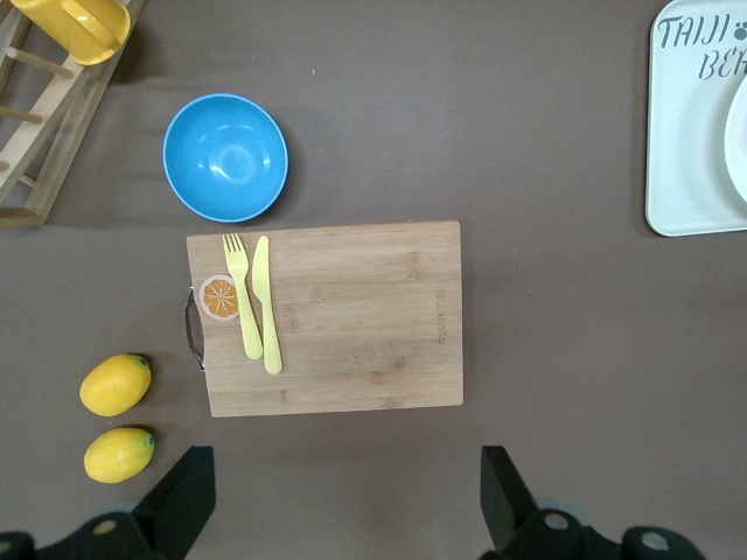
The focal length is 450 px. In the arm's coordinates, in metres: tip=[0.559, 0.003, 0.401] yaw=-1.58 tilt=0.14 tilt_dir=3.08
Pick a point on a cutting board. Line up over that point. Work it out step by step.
Cutting board: at (367, 296)
Spot straight below the gripper: (370, 261)
Gap right in the image ≈ -0.006 m
Gap up in the image ≈ -0.043 m
Image right, in the arm's axes = (cos(yaw), sin(yaw)) = (cos(-1.58), sin(-1.58)) = (-0.009, -1.000)
Image up, in the arm's axes = (-sin(yaw), cos(yaw)) = (1.000, -0.009)
Move = gap right × image right + gap up × image up = -0.006 × (-0.009, -1.000) + (-0.043) × (1.000, -0.009) = (-0.043, 0.006) m
New position = tip + move = (0.559, 0.003) + (-0.043, 0.006) = (0.516, 0.009) m
Length of the move = √((-0.043)² + 0.006²) = 0.043 m
Lined up to begin with (within 0.02 m)? 0.043 ≥ 0.02, so no
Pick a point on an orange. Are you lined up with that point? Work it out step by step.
Orange: at (218, 302)
Spot straight below the gripper: (370, 261)
Gap right in the image ≈ -0.186 m
Gap up in the image ≈ -0.047 m
Image right, in the arm's axes = (cos(yaw), sin(yaw)) = (cos(-1.58), sin(-1.58)) = (-0.009, -1.000)
Image up, in the arm's axes = (-sin(yaw), cos(yaw)) = (1.000, -0.009)
Move = gap right × image right + gap up × image up = -0.186 × (-0.009, -1.000) + (-0.047) × (1.000, -0.009) = (-0.045, 0.186) m
New position = tip + move = (0.559, 0.003) + (-0.045, 0.186) = (0.514, 0.189) m
Length of the move = √((-0.045)² + 0.186²) = 0.191 m
Lined up (within 0.02 m)? 0.191 ≥ 0.02, so no
